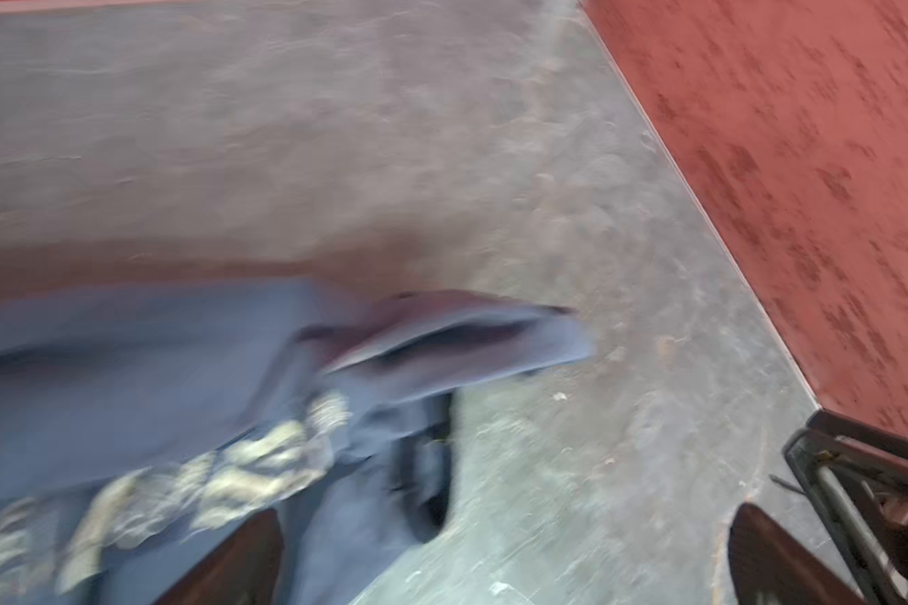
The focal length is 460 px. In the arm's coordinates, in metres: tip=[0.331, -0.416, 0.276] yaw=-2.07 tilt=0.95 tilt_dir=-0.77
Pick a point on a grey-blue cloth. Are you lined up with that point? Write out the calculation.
Grey-blue cloth: at (22, 548)
Where the gripper would land, going straight down: (366, 514)
Offset right in the picture ≈ -0.182 m
Offset up in the picture ≈ -0.013 m
Picture right, in the arm's axes = (cos(yaw), sin(yaw)) = (cos(-2.07), sin(-2.07)) = (-0.479, -0.878)
Picture up, in the arm's axes = (-sin(yaw), cos(yaw)) = (0.878, -0.479)
Move = offset right × picture right + offset up × picture up = -0.182 × (-0.479, -0.878) + (-0.013) × (0.878, -0.479) = (0.076, 0.166) m
New position = tip + move = (0.331, -0.416) + (0.076, 0.166) = (0.407, -0.250) m
Length of the move = √(0.076² + 0.166²) = 0.183 m
Lined up (within 0.02 m)? 0.183 ≥ 0.02, so no
